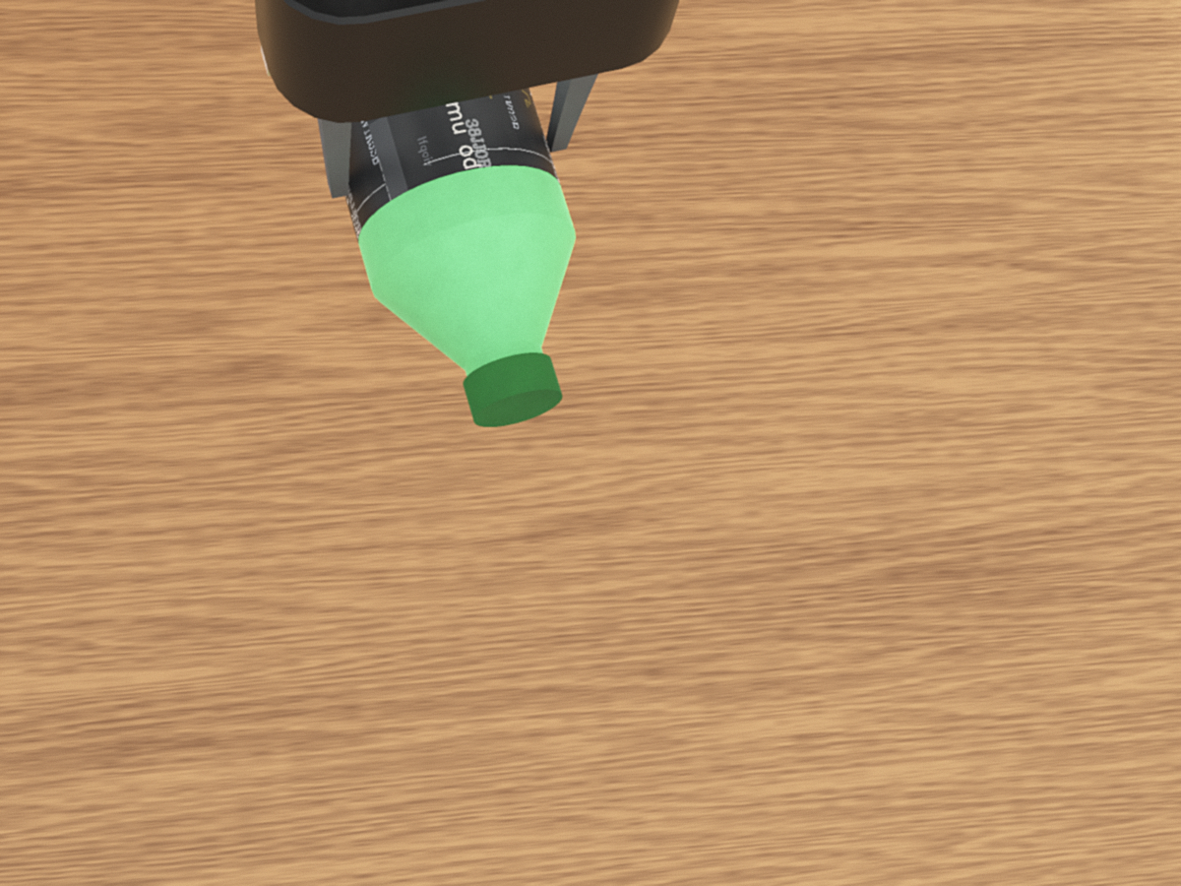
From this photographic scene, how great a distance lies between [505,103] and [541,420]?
0.861 meters

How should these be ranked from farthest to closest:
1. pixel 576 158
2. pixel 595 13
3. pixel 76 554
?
pixel 576 158, pixel 76 554, pixel 595 13

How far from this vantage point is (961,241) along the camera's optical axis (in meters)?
1.569

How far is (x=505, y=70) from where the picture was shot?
0.521 meters

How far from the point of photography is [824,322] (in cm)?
152.9

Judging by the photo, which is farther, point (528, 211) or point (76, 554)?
point (76, 554)

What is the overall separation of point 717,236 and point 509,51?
103.8 cm

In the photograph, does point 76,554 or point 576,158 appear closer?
point 76,554

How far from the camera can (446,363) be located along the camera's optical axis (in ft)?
4.838

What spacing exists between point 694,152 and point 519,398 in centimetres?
99.2

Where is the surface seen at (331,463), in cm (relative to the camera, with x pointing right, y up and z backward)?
(-19.7, -1.5, -143.7)

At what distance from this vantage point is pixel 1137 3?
1.667 metres

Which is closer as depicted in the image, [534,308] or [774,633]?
[534,308]

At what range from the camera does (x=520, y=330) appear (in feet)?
1.989

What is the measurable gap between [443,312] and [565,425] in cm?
86.8

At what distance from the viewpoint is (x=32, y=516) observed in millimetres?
1394

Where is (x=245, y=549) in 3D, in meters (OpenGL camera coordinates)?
(-0.256, -0.079, -1.407)

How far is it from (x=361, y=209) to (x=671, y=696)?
85.4cm

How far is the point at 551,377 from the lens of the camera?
0.607 m

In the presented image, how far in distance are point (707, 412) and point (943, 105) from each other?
1.163 ft

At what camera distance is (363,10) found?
0.476 metres

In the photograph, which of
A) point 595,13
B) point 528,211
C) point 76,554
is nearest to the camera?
point 595,13

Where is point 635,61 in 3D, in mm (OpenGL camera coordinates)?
(13, 109, -540)
